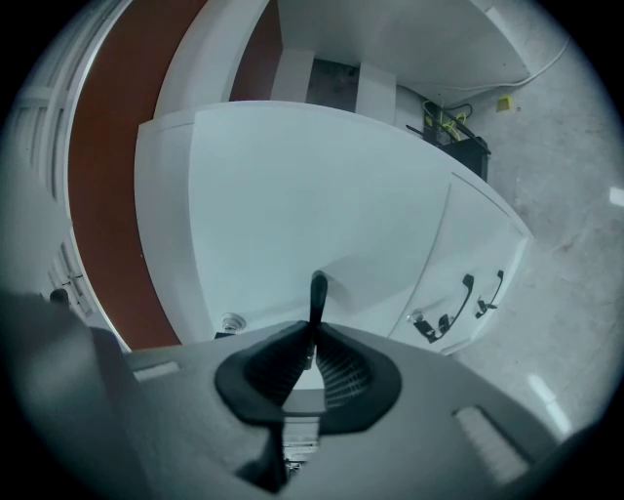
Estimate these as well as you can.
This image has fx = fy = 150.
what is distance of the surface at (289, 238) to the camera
Seen from the camera, the surface at (289, 238) lies at a depth of 10.7 centimetres.
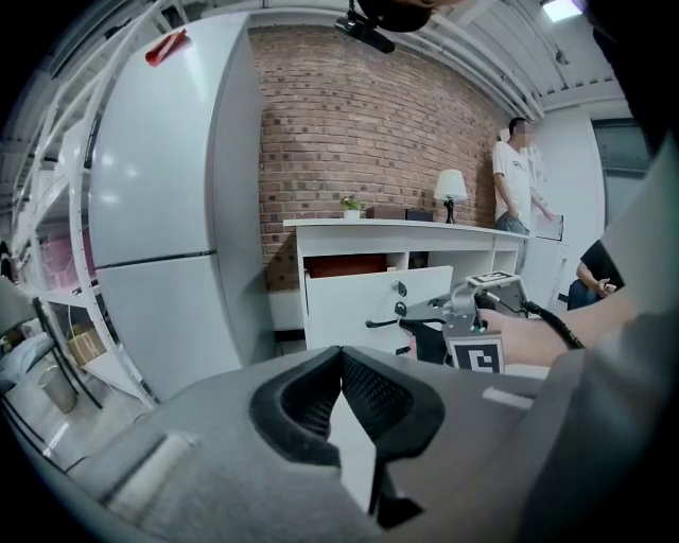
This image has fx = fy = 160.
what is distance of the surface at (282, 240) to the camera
Seen from the camera, the surface at (282, 240) lies at a depth of 87.9 centimetres.
